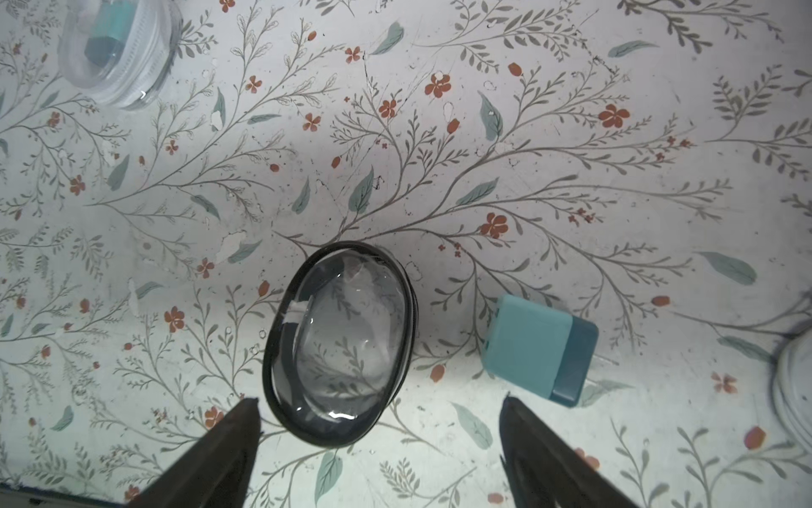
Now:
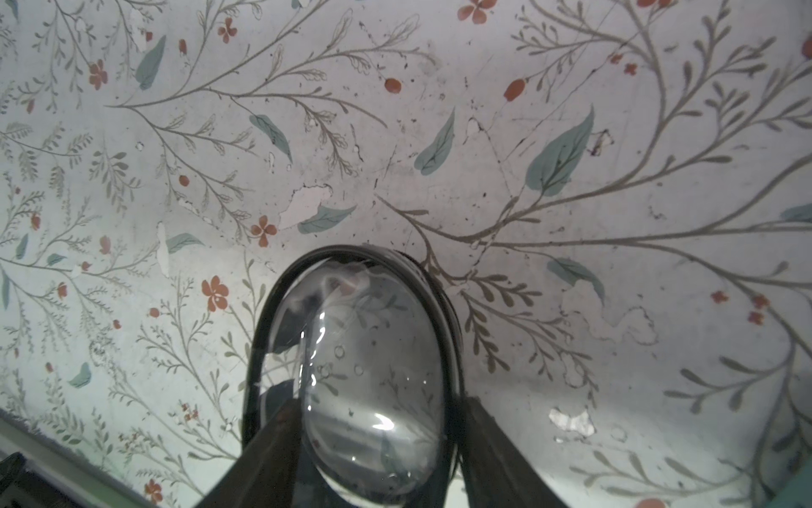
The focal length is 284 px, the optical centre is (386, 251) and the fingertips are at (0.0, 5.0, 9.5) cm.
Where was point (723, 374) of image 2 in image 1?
[451, 286]
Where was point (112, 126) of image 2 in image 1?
[89, 219]
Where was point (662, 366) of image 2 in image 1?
[426, 289]
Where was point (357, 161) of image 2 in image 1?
[260, 213]
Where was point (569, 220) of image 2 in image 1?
[372, 224]
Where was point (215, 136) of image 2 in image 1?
[168, 213]
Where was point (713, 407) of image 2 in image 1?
[451, 304]
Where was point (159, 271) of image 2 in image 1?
[131, 314]
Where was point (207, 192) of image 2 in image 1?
[164, 250]
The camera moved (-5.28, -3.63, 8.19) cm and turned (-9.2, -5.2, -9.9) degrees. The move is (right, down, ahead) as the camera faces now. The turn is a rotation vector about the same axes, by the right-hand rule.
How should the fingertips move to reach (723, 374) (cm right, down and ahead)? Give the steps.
Same point in image 1: (451, 286)
Lens distortion: small
Corrected for the turn = (451, 286) rotated by (9.2, 5.2, 9.9) degrees = (475, 254)
Parallax in x = 475 - 723 = -248 px
Pixels from centre = 475 - 386 = 89 px
Depth = (focal length * move right - pixels from centre * move ahead) / parallax = (284 * (-5.28) - 89 * 8.19) / (-248) = (-1499.52 - 728.91) / (-248) = -2228.43 / (-248) = 9.0 cm
Right of the camera: about 10.7 cm
Down from the camera: about 3.6 cm
From the fingertips = (right, down, depth) - fingertips = (10.7, 3.6, 9.0) - (0.0, 5.0, 9.5) = (10.7, -1.4, -0.5) cm
Between the fingers? no
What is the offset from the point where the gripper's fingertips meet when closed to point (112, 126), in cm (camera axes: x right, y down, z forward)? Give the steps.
Same point in image 1: (89, 219)
Lens distortion: small
Corrected for the turn = (89, 219) rotated by (9.2, 5.2, 9.9) degrees = (140, 129)
Parallax in x = 140 - 112 = 28 px
Pixels from centre = 140 - 386 = -246 px
Depth = (focal length * move right - pixels from centre * move ahead) / parallax = (284 * (-5.28) - (-246) * 8.19) / 28 = (-1499.52 - (-2014.74)) / 28 = 515.22 / 28 = 18.4 cm
Right of the camera: about -17.8 cm
Down from the camera: about -7.6 cm
From the fingertips = (right, down, depth) - fingertips = (-17.8, -7.6, 18.4) - (0.0, 5.0, 9.5) = (-17.8, -12.6, 8.9) cm
Between the fingers? no
